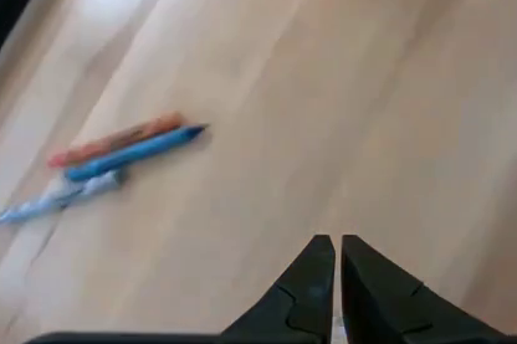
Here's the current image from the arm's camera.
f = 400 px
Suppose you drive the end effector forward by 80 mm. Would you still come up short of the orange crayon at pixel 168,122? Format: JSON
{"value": true}
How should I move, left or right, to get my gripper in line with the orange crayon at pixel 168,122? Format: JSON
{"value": "left"}
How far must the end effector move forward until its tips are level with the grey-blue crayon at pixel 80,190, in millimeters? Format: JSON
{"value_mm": 125}
